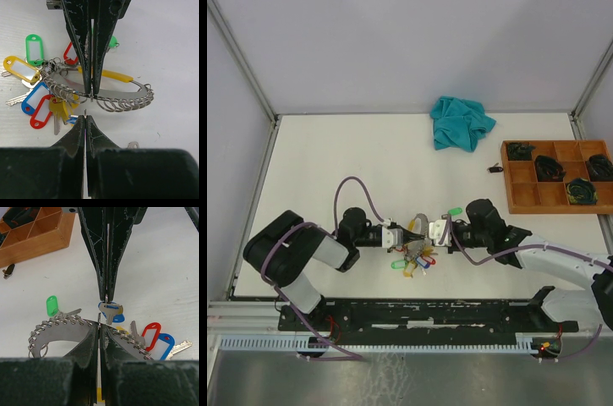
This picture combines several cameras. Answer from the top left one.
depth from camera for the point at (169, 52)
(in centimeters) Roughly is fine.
33 cm
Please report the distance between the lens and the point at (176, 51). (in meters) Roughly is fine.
0.34 m
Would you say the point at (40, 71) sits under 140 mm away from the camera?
No
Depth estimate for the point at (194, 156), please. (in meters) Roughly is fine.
0.32 m
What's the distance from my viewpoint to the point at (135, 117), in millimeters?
274 mm
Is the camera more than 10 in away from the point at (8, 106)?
No
